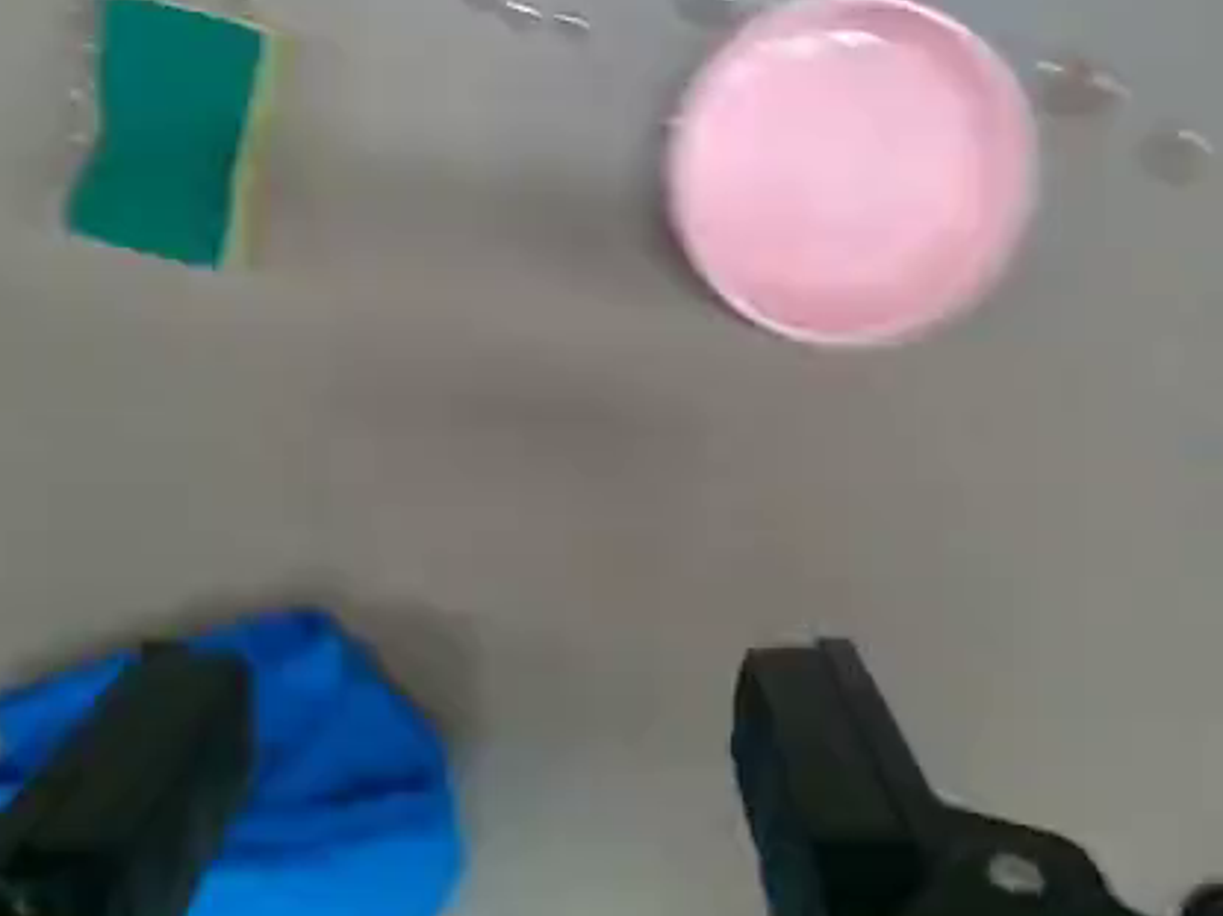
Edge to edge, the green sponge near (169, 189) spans 6.5 centimeters.
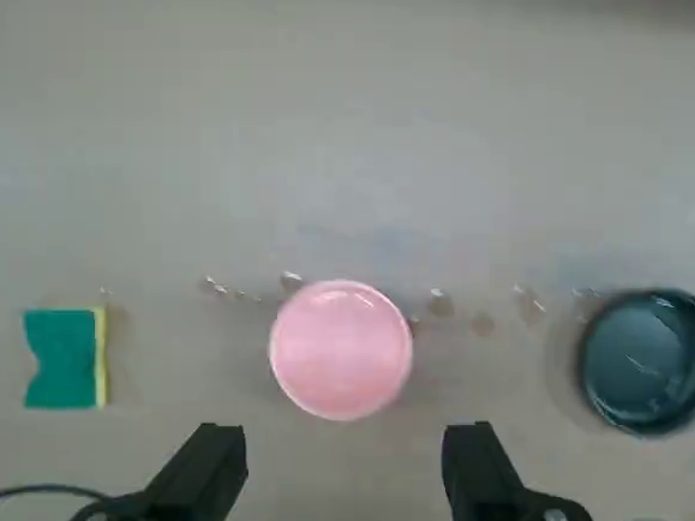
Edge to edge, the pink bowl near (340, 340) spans 13.9 centimeters.
